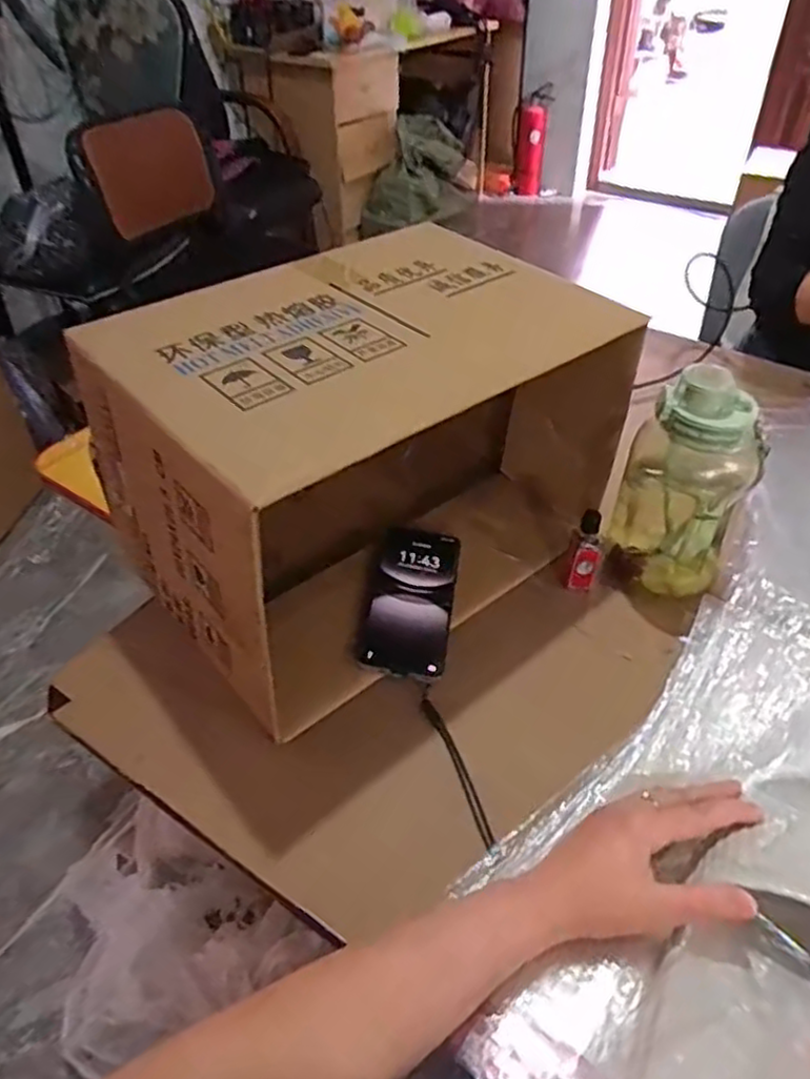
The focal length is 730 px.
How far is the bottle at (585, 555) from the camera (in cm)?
68.8
